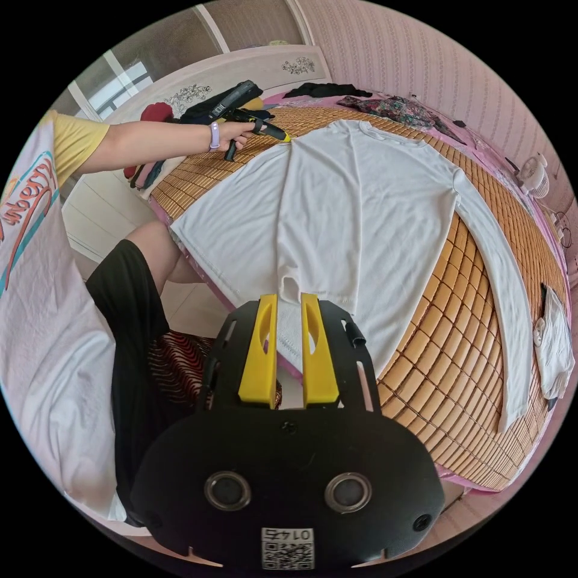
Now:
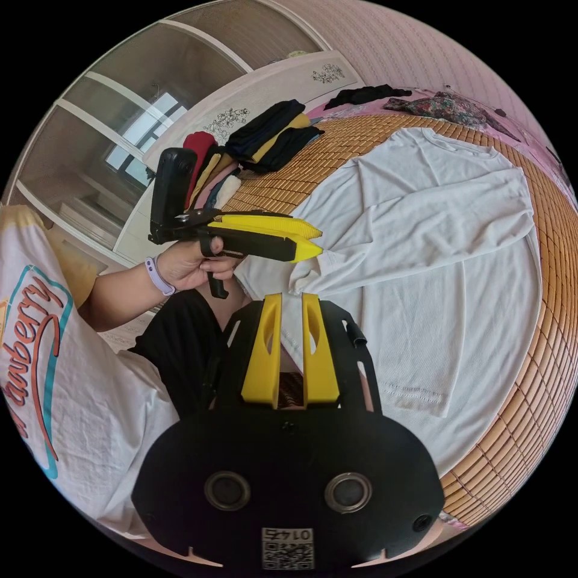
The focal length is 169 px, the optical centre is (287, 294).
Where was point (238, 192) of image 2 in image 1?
[183, 163]
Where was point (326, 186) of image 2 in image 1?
[261, 158]
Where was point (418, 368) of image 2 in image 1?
[320, 281]
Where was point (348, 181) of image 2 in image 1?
[281, 155]
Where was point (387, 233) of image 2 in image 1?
[301, 191]
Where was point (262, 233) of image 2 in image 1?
moved
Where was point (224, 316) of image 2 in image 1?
[159, 271]
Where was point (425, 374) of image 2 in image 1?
[327, 286]
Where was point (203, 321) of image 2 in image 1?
[139, 271]
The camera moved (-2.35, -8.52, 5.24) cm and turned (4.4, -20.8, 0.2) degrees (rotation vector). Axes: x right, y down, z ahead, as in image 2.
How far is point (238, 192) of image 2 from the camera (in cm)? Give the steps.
In image 1: (183, 163)
Lens distortion: too large to triangulate
Depth by eye ~ 68.7 cm
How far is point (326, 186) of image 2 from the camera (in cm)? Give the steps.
In image 1: (261, 158)
Lens distortion: too large to triangulate
Depth by eye ~ 34.5 cm
